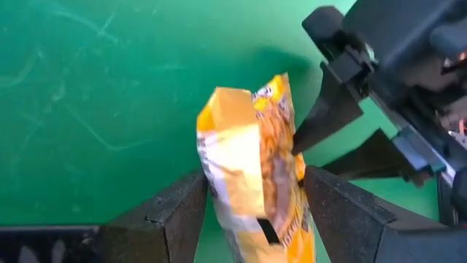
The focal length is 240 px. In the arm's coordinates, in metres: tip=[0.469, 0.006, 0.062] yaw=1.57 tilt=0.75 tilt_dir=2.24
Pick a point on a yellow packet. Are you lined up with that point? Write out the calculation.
Yellow packet: at (245, 126)
Spot straight below the gripper: (195, 168)
Error right in the picture ≈ -0.018 m, ignoring height (the point only appears right of the landing spot because of the viewpoint)
Error up in the picture ≈ 0.020 m
Picture right, in the arm's axes = (cos(yaw), sin(yaw)) = (cos(1.57), sin(1.57)) = (0.001, 1.000)
Picture up, in the arm's axes = (-sin(yaw), cos(yaw)) = (-1.000, 0.001)
Move = error right × picture right + error up × picture up = -0.018 × (0.001, 1.000) + 0.020 × (-1.000, 0.001) = (-0.020, -0.018) m
Target = tip + move = (0.469, 0.006) + (-0.020, -0.018) = (0.449, -0.012) m
Length of the move = √((-0.020)² + (-0.018)²) = 0.027 m
Lined up (within 0.02 m)? 0.027 ≥ 0.02, so no
